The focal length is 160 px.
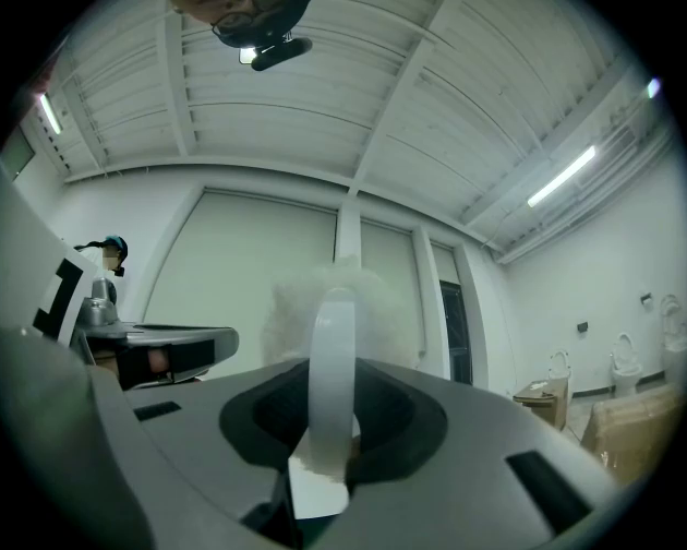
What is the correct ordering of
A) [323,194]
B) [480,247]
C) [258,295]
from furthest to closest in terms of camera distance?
1. [480,247]
2. [323,194]
3. [258,295]

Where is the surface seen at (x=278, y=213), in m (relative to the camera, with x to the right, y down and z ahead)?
(-0.654, -0.626, 1.552)

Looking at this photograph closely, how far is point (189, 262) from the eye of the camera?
41.74 inches

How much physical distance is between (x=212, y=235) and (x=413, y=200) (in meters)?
2.128

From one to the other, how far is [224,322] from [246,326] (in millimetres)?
174

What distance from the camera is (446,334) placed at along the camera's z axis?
54.09 inches

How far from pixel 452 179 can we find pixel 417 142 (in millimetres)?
653

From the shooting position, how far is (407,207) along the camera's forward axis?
6.446 ft

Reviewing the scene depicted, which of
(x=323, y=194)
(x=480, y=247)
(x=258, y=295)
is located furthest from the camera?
(x=480, y=247)

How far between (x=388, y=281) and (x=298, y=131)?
5.617ft

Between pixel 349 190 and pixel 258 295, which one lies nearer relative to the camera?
pixel 258 295

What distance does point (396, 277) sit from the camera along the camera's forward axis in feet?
5.542

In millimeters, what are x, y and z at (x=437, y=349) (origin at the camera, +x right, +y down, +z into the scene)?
(876, 689, 1335)

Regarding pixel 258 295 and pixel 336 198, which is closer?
pixel 258 295

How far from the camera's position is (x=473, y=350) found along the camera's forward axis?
1641mm

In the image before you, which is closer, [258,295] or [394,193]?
[258,295]

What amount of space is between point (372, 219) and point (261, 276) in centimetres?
137.6

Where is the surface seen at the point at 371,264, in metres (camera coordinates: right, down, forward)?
(0.280, -0.104, 1.644)

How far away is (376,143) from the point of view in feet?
4.009

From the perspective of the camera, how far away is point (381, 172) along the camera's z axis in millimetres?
1641

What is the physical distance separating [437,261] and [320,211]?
1657mm

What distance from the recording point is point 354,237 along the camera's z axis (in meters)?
1.539

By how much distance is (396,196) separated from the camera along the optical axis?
1.728 metres
